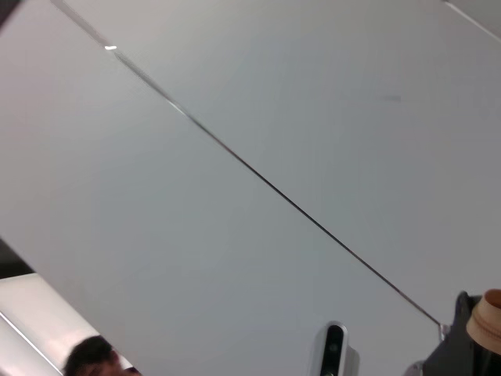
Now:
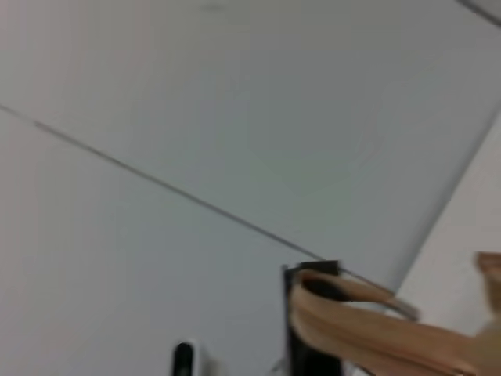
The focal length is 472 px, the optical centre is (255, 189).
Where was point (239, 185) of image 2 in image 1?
[388, 244]
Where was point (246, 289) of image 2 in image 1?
[373, 339]
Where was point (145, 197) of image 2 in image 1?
[307, 233]
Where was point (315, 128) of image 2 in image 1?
[472, 212]
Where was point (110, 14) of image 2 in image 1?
[320, 88]
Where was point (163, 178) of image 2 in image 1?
[325, 221]
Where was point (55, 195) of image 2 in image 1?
[240, 213]
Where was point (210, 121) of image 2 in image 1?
[377, 183]
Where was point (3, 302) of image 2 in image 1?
[179, 285]
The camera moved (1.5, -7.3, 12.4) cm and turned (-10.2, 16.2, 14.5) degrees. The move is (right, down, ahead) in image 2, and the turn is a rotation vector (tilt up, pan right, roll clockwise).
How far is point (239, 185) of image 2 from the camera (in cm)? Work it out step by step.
Match in image 1: (388, 244)
Lens distortion: small
With the camera's turn undone = (388, 244) rotated by (10.2, -16.2, -14.5) degrees = (251, 142)
Disparity in y = 142 − 185 = -43 px
Pixels from centre = 142 − 189 = -47 px
Depth = (focal length × move down − pixels from centre × move ahead) / disparity = (472 × (-7.3) − (-47) × 12.4) / (-43) = (-3445.6 − (-582.8)) / (-43) = -2862.8 / (-43) = 66.6 cm
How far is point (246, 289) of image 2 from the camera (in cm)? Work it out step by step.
Match in image 1: (373, 339)
Lens distortion: small
With the camera's turn undone = (373, 339) rotated by (10.2, -16.2, -14.5) degrees = (258, 232)
Disparity in y = 232 − 289 = -57 px
Pixels from centre = 232 − 189 = 43 px
Depth = (focal length × move down − pixels from centre × move ahead) / disparity = (472 × (-7.3) − 43 × 12.4) / (-57) = (-3445.6 − 533.2) / (-57) = -3978.8 / (-57) = 69.8 cm
